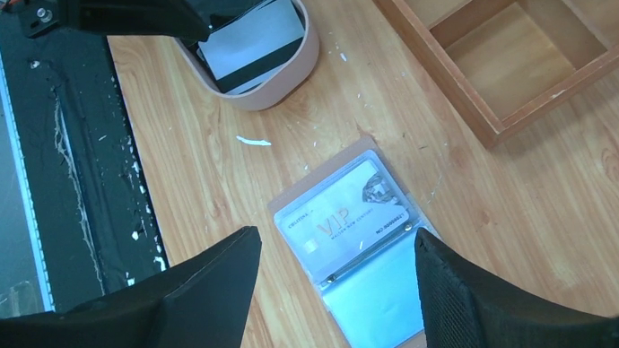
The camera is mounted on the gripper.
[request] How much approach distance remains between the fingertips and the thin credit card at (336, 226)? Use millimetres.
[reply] Approximately 86mm.
